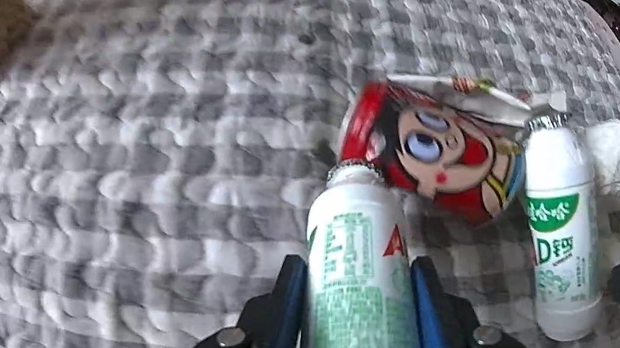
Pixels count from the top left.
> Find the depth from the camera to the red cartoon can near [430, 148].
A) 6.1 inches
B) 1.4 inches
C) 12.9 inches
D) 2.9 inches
A) 6.1 inches
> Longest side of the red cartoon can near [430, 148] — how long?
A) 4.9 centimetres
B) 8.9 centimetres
B) 8.9 centimetres
